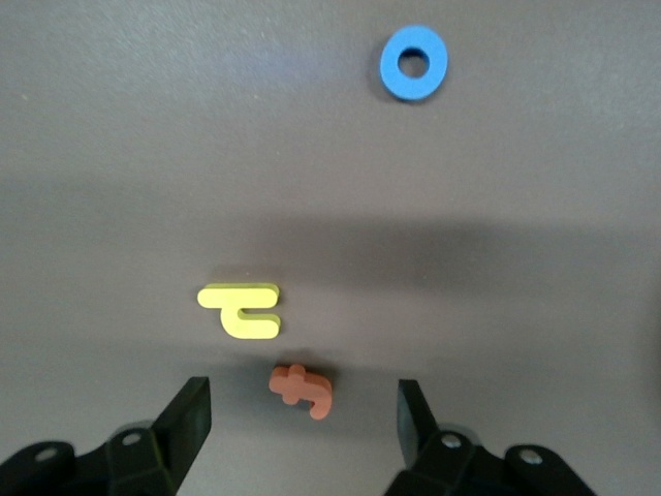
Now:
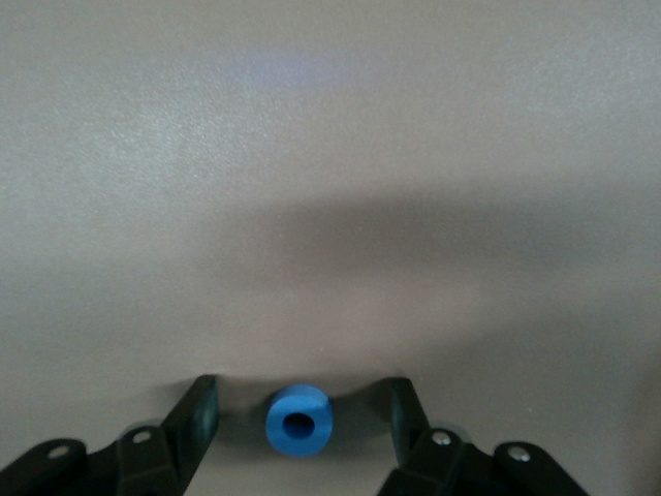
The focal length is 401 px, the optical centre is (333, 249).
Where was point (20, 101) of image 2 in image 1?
out of view
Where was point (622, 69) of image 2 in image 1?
out of view
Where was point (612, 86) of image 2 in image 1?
out of view
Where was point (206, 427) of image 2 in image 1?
on the gripper
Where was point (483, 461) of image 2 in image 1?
on the gripper
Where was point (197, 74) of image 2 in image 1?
out of view
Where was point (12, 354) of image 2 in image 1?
out of view
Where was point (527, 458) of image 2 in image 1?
on the gripper
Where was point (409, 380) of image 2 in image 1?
on the gripper
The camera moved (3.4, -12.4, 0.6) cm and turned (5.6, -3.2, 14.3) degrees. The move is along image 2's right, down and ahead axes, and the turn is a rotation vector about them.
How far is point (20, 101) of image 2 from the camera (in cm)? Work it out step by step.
Same point in image 1: out of view, so can't triangulate
Estimated depth: about 13.6 cm
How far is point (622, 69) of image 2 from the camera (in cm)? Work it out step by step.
Same point in image 1: out of view, so can't triangulate
Estimated depth: about 13.4 cm
